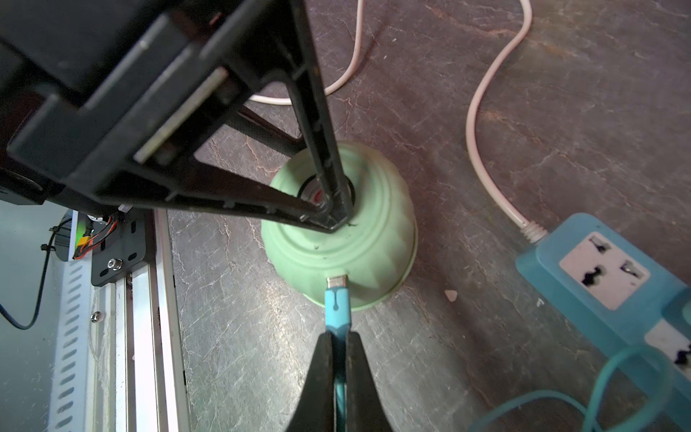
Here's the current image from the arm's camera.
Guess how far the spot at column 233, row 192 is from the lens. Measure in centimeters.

7.6

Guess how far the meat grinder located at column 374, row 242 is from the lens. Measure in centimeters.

10.5

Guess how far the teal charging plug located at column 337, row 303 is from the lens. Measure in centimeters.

9.7

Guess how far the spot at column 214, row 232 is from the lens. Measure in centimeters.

26.2

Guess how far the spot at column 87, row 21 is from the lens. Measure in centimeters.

4.1

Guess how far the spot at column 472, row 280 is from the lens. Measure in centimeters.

19.1

